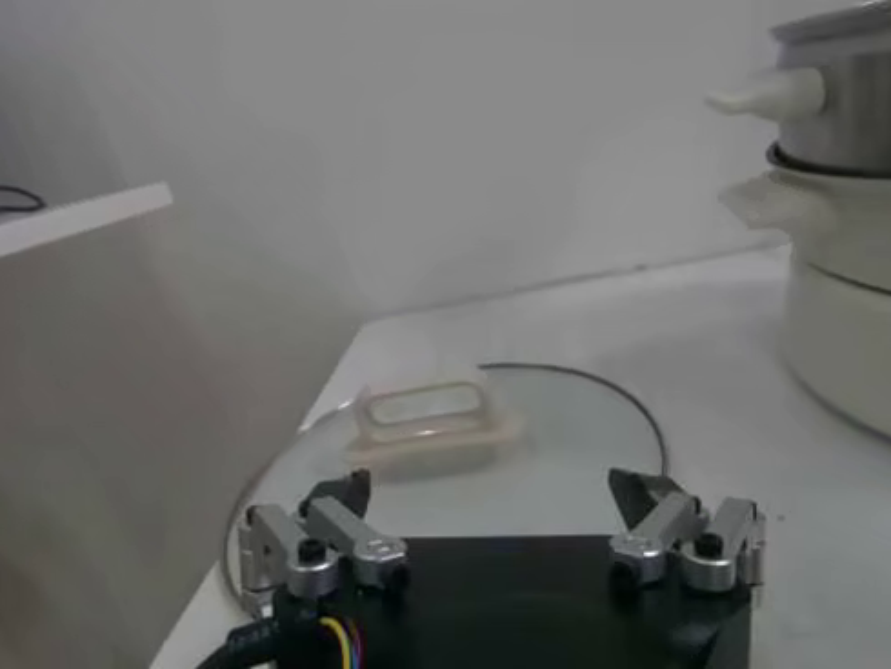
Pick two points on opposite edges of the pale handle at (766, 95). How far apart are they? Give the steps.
Actual size ~ 6.3 cm
Opposite edges: (706, 95), (824, 95)
Size in pixels = 824 - 706 = 118 px
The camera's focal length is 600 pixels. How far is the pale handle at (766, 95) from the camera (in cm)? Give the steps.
Distance = focal length * actual size / size in pixels = 600 * 6.3 / 118 = 32.0 cm
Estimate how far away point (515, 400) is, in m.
0.458
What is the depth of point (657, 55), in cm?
58.5
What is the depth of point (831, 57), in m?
0.283
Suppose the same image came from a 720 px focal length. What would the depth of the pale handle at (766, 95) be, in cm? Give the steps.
Distance = focal length * actual size / size in pixels = 720 * 6.3 / 118 = 38.4 cm
